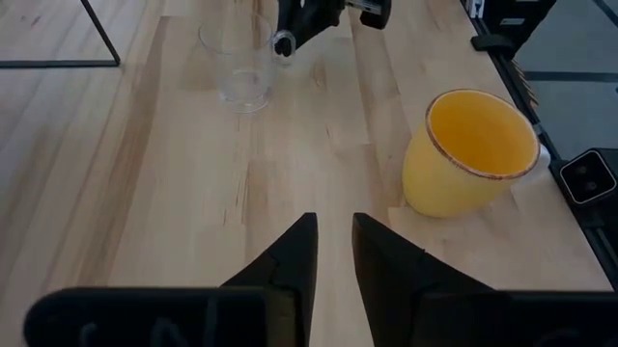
lateral move to align with the orange mug near x=474, y=153: Right by 14.1 cm.
approach-axis distance from the gripper tips to the orange mug near x=474, y=153: 18.5 cm.
